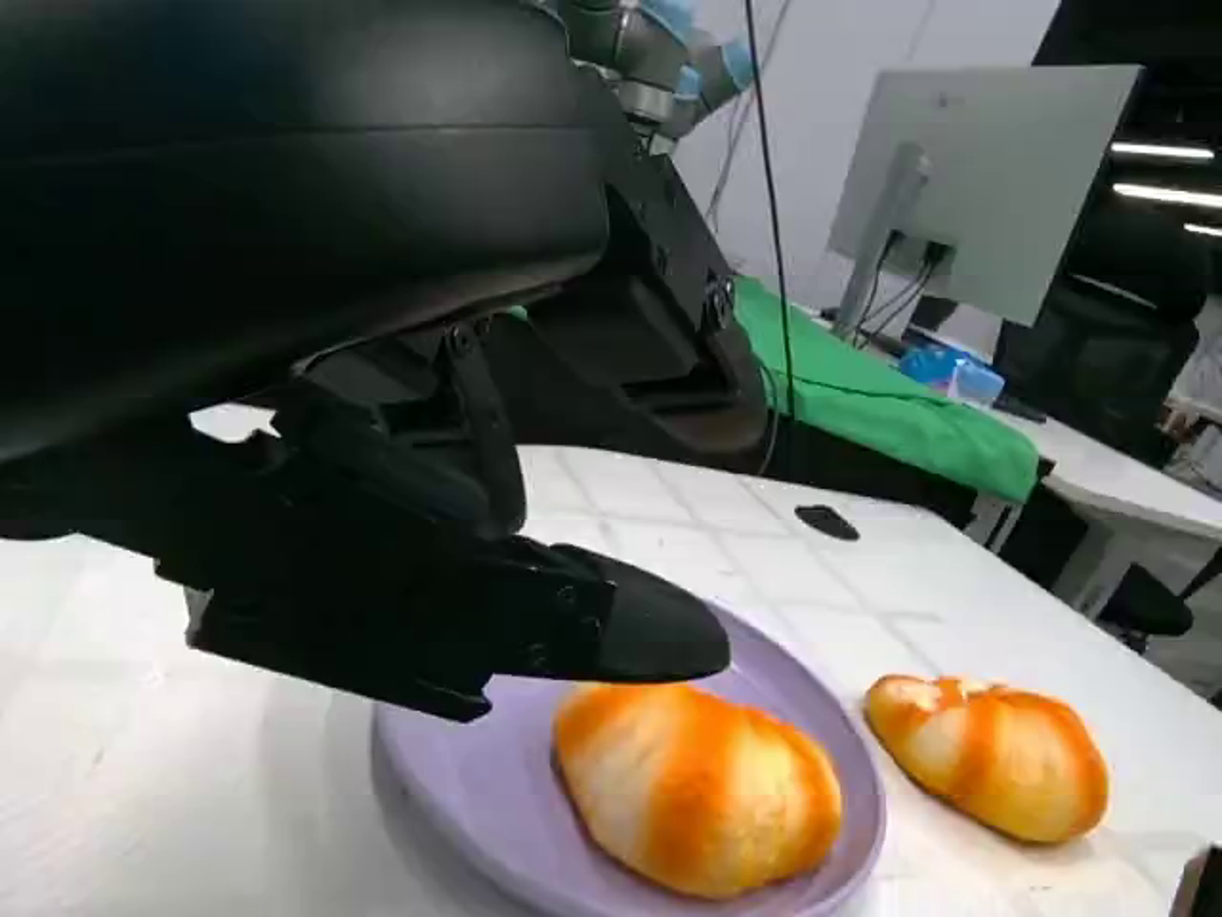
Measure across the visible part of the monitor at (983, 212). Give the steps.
True span ~ 38.1 cm
Edge pixels: (982, 67), (984, 311)
Span in the image = sqrt((984 - 982)**2 + (311 - 67)**2) = 244 px
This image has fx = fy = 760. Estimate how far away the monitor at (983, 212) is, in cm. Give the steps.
Depth = focal length * true span / span in the image = 760 * 38.1 / 244 = 118.7 cm
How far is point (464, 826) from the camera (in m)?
0.214
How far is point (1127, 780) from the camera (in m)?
0.401
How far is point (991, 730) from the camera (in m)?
0.329
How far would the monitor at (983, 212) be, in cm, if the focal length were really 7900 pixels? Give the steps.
Depth = focal length * true span / span in the image = 7900 * 38.1 / 244 = 1233.6 cm
